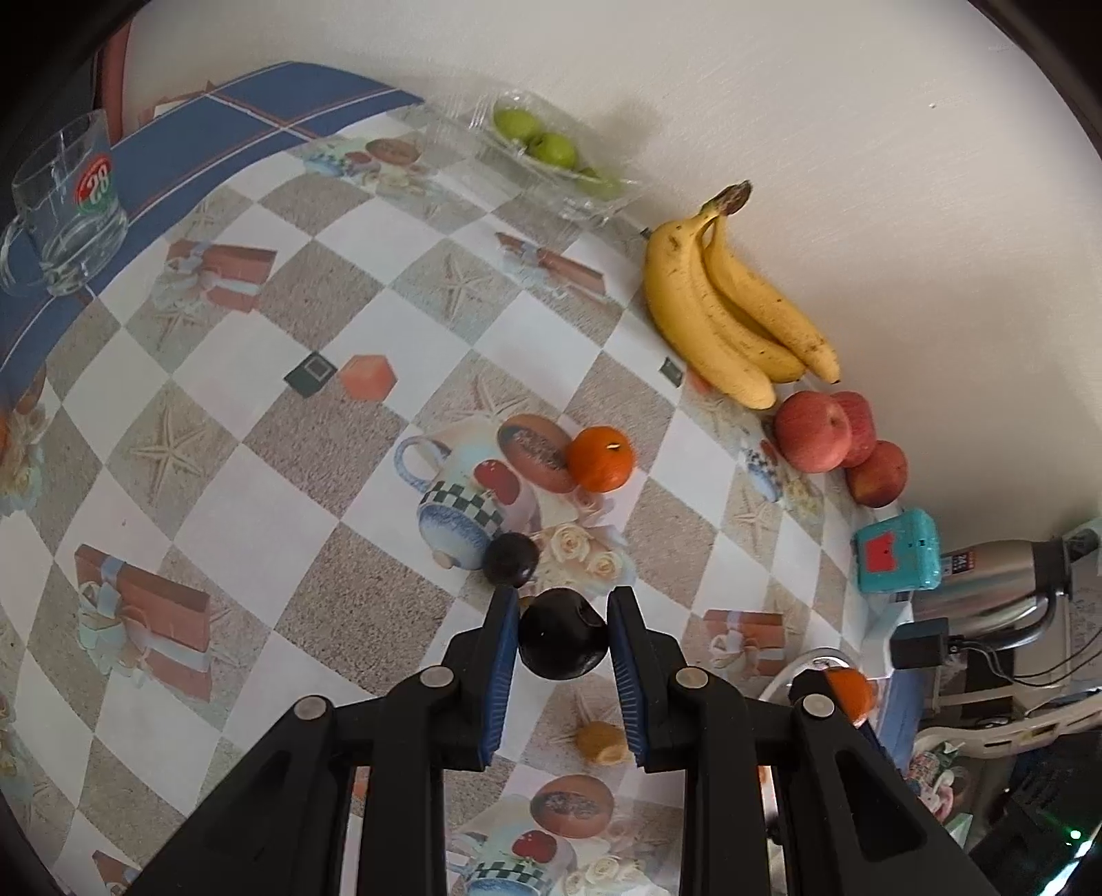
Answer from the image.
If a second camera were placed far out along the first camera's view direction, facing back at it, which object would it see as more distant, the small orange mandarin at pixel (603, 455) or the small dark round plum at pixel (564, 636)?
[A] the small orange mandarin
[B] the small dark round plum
B
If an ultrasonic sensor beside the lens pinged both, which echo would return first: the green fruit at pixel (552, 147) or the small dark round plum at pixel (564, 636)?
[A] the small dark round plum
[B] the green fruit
A
